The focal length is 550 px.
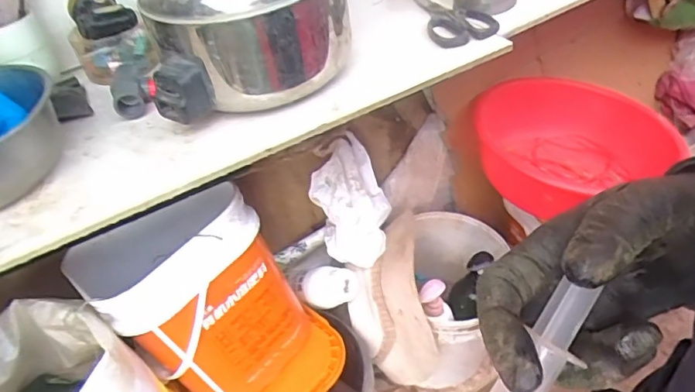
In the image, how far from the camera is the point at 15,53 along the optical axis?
28.31 inches

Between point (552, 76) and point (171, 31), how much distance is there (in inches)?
35.91

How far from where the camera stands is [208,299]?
72.9cm

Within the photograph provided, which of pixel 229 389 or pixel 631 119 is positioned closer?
pixel 229 389

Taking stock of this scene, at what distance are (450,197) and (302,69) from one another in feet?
2.152

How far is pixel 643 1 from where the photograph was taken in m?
1.185

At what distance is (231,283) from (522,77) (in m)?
0.778

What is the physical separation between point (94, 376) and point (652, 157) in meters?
1.113

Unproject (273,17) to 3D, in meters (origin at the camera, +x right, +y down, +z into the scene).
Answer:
(-0.073, -0.175, 0.542)

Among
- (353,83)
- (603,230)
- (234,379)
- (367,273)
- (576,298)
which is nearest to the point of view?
(603,230)

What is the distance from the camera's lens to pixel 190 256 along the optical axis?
690 millimetres

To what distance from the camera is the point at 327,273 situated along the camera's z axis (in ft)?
3.046

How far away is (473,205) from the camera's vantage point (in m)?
1.185

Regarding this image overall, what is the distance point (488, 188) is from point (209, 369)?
2.257ft

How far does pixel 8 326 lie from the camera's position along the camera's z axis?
0.767 m

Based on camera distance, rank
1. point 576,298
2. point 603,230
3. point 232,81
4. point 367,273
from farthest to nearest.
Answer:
point 367,273 > point 232,81 > point 576,298 > point 603,230

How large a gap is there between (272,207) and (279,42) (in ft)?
1.668

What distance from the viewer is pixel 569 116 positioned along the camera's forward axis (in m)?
1.188

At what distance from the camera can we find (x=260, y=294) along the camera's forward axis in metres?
0.787

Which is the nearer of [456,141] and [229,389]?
[229,389]

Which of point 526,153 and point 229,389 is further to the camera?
point 526,153

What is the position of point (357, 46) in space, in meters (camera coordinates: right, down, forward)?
(0.013, -0.192, 0.711)

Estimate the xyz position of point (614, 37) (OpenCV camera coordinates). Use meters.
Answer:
(0.608, -0.361, 1.257)
